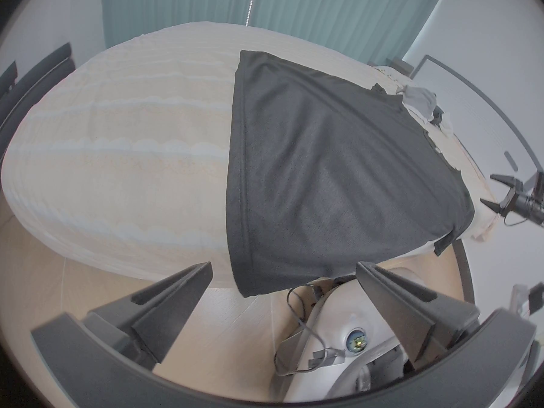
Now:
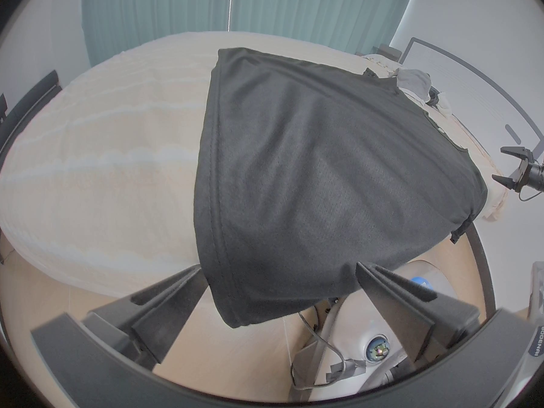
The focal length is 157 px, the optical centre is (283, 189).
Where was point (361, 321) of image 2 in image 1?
[343, 315]
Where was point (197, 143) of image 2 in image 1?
[226, 144]
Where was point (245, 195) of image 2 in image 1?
[266, 191]
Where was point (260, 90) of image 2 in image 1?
[279, 100]
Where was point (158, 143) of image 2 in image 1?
[192, 138]
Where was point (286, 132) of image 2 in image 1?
[299, 143]
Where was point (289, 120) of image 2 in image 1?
[301, 133]
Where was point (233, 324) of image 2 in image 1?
[243, 291]
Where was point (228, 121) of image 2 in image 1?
[252, 127]
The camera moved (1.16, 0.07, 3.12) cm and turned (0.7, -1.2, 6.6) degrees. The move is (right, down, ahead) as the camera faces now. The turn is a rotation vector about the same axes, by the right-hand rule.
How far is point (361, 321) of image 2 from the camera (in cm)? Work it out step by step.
Same point in image 1: (343, 315)
Lens distortion: too large to triangulate
Depth ≈ 19.6 cm
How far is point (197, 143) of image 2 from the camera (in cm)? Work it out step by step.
Same point in image 1: (226, 144)
Lens distortion: too large to triangulate
Depth ≈ 10.7 cm
